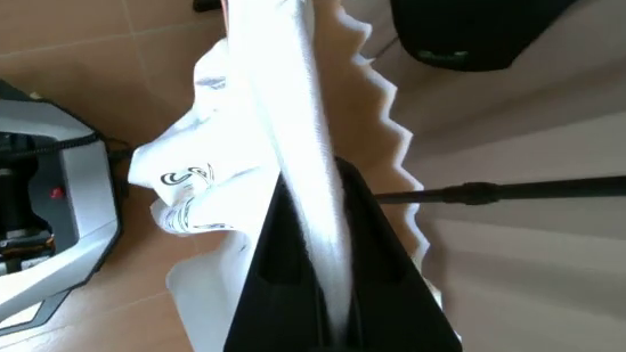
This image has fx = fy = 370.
Looking through the camera, the spot at pixel x=3, y=228 is about 82.9 cm away.
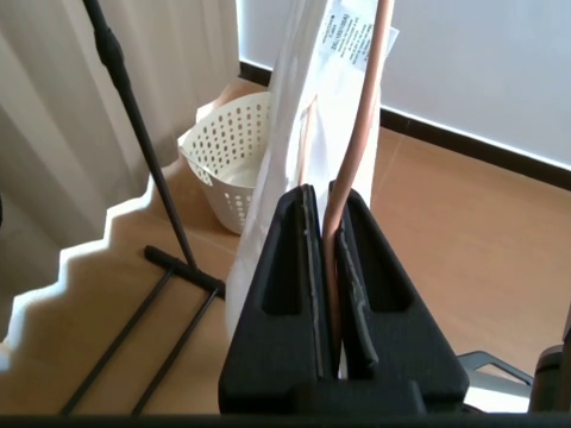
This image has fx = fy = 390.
Looking through the camera, the spot at pixel x=13, y=346 is about 112.6 cm away.
